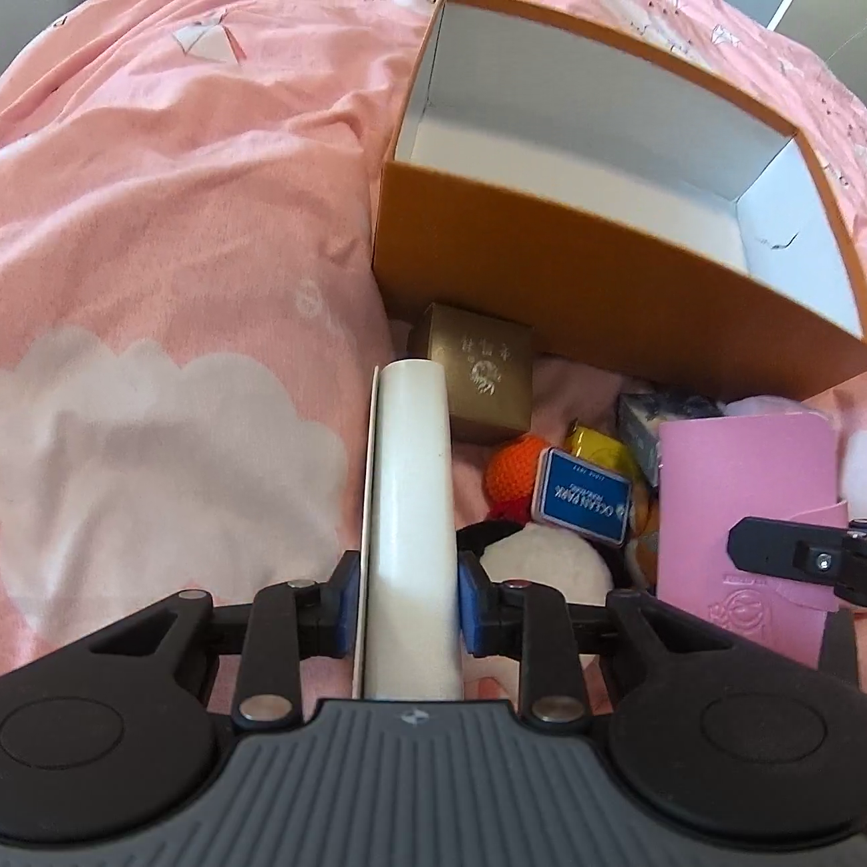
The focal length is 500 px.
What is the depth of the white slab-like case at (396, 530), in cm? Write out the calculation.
Physical size ≈ 2.7 cm
Edges: (363, 530), (455, 530)
Size in pixels = 455 − 363 = 92 px
Depth = focal length × physical size ÷ size in pixels = 500 × 2.7 ÷ 92 = 14.7 cm
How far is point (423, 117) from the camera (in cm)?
31.7
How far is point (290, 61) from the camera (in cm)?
27.1
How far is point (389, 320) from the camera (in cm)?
26.6
